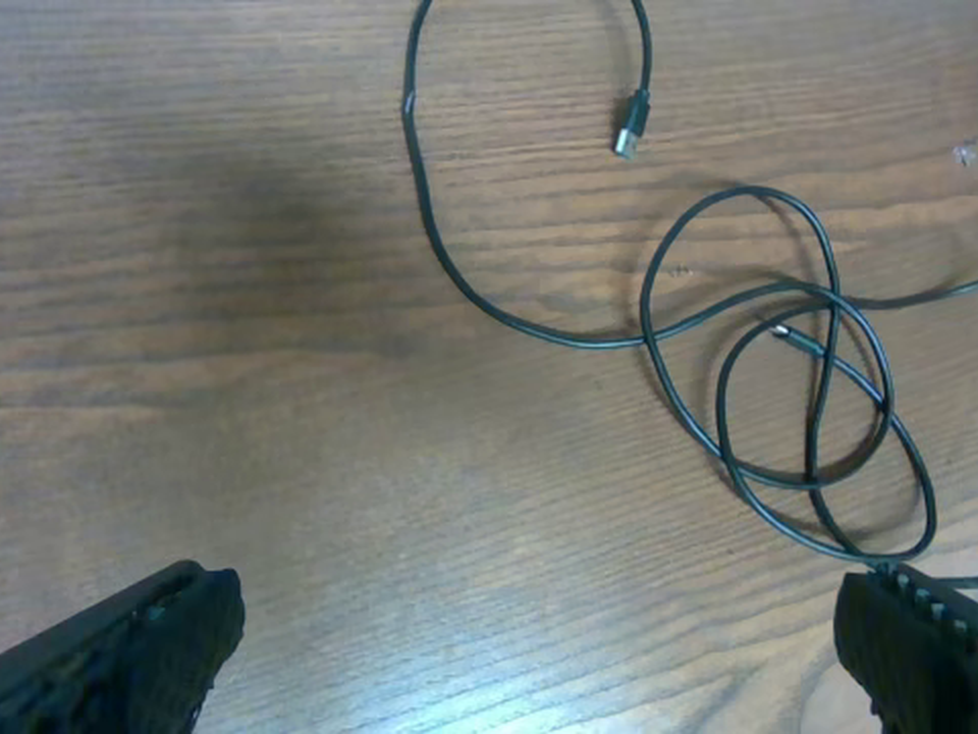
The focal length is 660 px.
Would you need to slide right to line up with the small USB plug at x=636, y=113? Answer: Yes
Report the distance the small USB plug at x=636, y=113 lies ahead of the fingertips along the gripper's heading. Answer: 30.4cm in the pointing direction.
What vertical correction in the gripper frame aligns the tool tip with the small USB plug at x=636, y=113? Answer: It's 3.9cm up.
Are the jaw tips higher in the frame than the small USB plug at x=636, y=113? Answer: No.
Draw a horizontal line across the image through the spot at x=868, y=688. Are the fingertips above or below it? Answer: The fingertips appear above the spot at x=868, y=688 in the image.
